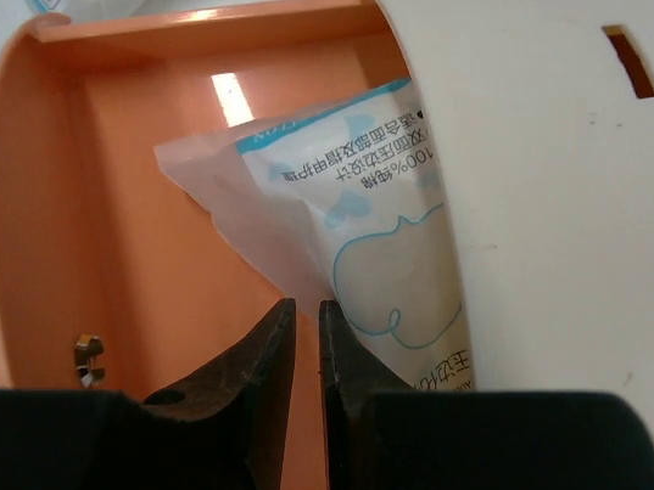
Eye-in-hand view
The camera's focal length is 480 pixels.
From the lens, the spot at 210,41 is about 5.9 inches away.
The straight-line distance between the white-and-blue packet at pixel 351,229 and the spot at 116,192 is 3.3 inches.
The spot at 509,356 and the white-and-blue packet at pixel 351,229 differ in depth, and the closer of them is the spot at 509,356.
